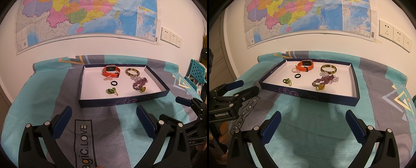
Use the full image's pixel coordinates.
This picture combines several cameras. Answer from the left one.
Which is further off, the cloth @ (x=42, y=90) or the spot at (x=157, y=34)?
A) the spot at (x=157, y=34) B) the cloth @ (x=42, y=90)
A) the spot at (x=157, y=34)
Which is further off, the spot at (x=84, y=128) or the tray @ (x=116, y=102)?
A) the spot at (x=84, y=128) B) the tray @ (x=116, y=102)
B) the tray @ (x=116, y=102)
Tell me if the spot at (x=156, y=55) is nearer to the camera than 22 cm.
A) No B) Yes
A) No
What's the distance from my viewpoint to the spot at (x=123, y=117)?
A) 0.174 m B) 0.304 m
A) 0.174 m
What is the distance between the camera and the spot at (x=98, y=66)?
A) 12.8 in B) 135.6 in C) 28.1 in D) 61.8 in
A) 12.8 in
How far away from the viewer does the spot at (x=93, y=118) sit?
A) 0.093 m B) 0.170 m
B) 0.170 m
